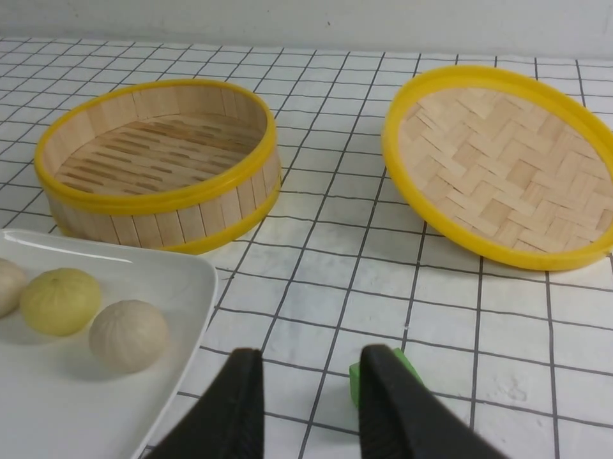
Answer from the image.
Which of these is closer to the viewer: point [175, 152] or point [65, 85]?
point [175, 152]
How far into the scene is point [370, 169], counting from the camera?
23.2 inches
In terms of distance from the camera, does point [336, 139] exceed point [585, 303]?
yes
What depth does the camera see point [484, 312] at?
16.9 inches
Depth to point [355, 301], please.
17.6 inches
